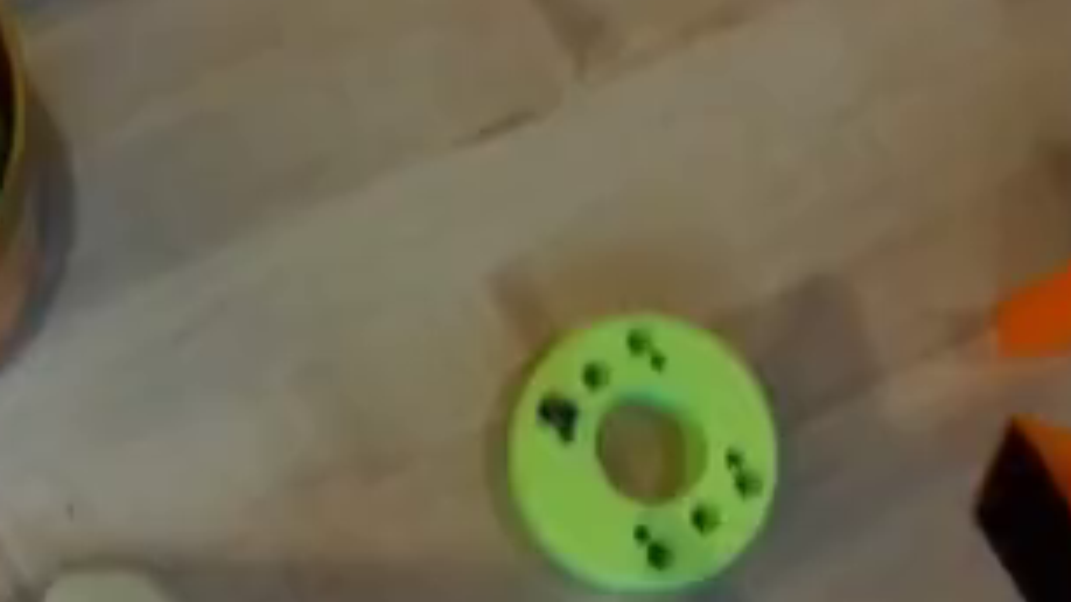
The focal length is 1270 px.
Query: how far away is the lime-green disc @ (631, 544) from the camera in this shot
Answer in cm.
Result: Depth: 40.4 cm.
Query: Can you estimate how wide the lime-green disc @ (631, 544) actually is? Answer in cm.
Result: It measures about 8.8 cm.
